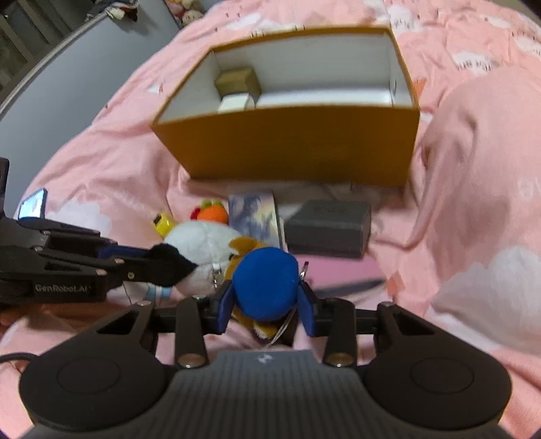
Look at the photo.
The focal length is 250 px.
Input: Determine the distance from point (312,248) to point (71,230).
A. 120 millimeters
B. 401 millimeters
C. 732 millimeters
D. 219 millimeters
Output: D. 219 millimeters
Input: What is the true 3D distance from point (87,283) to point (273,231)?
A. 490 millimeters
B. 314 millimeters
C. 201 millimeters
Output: C. 201 millimeters
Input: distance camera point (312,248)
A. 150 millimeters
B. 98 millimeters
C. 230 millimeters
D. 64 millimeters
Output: C. 230 millimeters
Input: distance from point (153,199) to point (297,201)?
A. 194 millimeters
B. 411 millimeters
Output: A. 194 millimeters
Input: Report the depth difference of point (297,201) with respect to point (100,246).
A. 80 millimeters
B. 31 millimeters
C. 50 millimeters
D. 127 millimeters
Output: D. 127 millimeters
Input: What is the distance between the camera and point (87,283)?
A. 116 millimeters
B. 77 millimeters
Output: A. 116 millimeters
